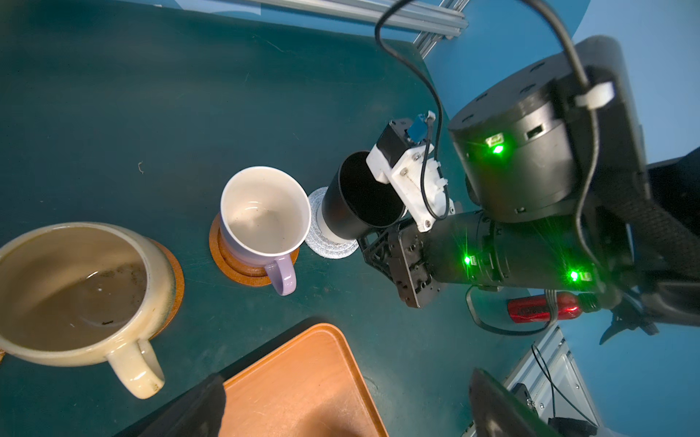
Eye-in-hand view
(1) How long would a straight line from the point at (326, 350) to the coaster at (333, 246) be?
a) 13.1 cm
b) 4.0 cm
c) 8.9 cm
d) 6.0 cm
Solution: a
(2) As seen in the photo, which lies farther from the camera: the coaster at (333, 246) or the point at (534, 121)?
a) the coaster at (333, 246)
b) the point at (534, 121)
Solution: a
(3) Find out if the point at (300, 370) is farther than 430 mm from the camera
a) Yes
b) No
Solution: b
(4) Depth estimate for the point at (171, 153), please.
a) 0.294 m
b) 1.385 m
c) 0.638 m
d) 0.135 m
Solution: a
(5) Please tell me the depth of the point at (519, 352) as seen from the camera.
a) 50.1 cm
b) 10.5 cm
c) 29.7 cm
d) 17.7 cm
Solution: a
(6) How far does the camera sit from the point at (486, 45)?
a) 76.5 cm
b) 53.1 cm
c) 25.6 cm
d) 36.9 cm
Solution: b
